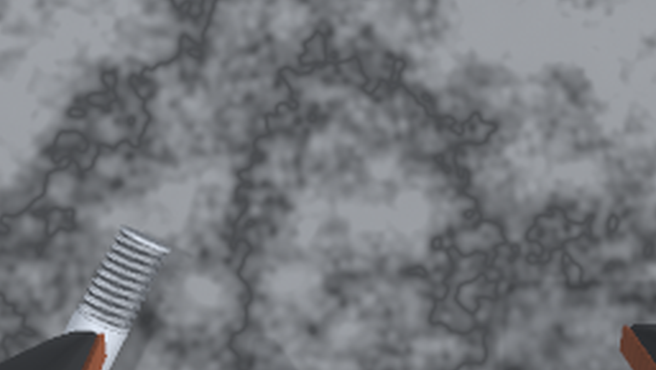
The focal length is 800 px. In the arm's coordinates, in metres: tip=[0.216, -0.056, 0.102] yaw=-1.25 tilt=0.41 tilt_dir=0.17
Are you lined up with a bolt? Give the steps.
Bolt: pixel (116, 320)
Spot straight below the gripper: (319, 284)
Gap right in the picture ≈ -0.057 m
Gap up in the picture ≈ -0.006 m
Picture right, in the arm's axes = (cos(yaw), sin(yaw)) = (cos(-1.25), sin(-1.25)) = (0.315, -0.949)
Picture up, in the arm's axes = (-sin(yaw), cos(yaw)) = (0.949, 0.315)
Move = gap right × picture right + gap up × picture up = -0.057 × (0.315, -0.949) + (-0.006) × (0.949, 0.315) = (-0.024, 0.052) m
Target = tip + move = (0.216, -0.056) + (-0.024, 0.052) = (0.192, -0.004) m
Distance to move = √((-0.024)² + 0.052²) = 0.057 m
Lined up (within 0.02 m)? 0.057 ≥ 0.02, so no
